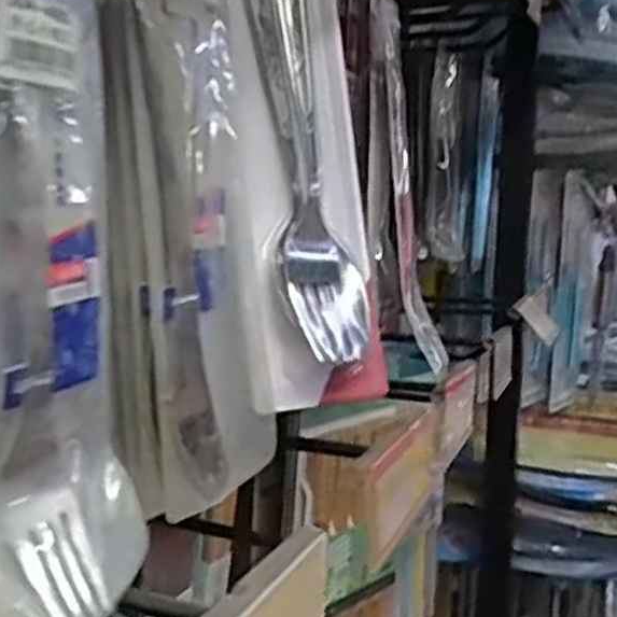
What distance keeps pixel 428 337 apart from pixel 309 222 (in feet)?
0.71

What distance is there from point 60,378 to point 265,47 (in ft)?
0.56

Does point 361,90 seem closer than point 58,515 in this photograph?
No

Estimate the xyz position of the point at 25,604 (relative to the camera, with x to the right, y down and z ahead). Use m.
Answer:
(-0.067, 0.070, 0.198)

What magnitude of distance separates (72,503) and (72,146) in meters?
0.09

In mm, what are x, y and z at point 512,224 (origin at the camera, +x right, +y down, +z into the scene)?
(210, -87, 899)

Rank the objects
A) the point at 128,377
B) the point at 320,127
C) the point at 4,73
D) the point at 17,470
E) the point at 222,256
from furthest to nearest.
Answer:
the point at 320,127 > the point at 222,256 > the point at 128,377 > the point at 17,470 > the point at 4,73

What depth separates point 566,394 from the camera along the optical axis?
1032 millimetres

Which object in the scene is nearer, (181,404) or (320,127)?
(181,404)

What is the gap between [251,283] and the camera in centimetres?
30.8

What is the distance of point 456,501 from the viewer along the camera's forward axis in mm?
947

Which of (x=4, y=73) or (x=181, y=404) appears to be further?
(x=181, y=404)

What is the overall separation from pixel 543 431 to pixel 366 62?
0.62 metres

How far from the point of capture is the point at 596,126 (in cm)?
90.8

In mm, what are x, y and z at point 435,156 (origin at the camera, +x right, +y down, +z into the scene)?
(113, -136, 769)

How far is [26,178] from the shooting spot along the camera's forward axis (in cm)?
19.6

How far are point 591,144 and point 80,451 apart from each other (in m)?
0.82

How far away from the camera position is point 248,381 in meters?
0.31

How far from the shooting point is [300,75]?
1.080 ft

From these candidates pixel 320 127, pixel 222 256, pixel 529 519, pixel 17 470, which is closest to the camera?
pixel 17 470

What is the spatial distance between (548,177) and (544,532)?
1.265 ft

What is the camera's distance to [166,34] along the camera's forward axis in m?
0.25

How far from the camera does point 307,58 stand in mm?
332
